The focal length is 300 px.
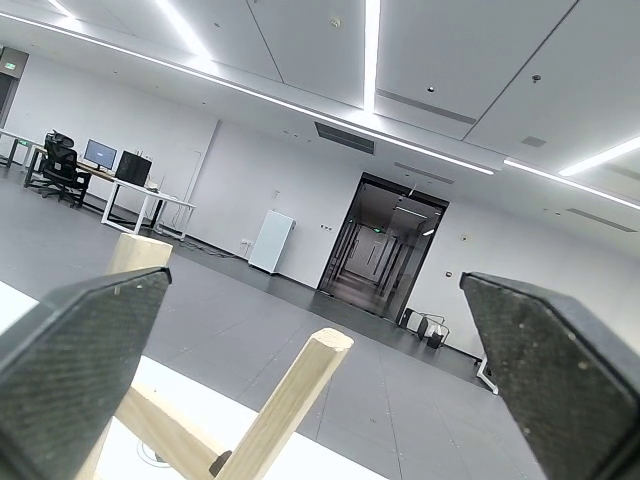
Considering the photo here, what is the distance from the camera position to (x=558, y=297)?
0.062m

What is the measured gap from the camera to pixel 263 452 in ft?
0.534

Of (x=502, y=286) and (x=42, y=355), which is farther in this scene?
(x=502, y=286)

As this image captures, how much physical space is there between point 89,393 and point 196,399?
1.425 feet

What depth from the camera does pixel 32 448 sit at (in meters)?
0.049

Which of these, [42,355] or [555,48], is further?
[555,48]

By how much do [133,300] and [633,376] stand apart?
9.9 cm

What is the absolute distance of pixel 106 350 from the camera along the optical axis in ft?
0.216

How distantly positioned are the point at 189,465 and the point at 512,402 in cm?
19.2

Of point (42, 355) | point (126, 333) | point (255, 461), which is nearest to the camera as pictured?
point (42, 355)

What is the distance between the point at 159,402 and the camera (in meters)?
0.200

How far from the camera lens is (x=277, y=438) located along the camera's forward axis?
0.533ft

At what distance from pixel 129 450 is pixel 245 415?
0.158 meters

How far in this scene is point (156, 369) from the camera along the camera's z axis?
46.8 cm

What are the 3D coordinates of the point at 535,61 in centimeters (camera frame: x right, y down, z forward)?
(153.5, -138.8, 213.2)

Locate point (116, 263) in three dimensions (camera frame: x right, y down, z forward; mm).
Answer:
(-146, 4, 220)

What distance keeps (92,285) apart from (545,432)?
0.097 meters

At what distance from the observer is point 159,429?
194mm

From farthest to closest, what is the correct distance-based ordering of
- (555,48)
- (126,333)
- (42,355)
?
(555,48), (126,333), (42,355)

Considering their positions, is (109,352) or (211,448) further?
(211,448)

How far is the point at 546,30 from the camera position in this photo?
74.57 inches

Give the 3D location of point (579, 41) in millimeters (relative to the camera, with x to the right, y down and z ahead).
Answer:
(1638, -1357, 1863)
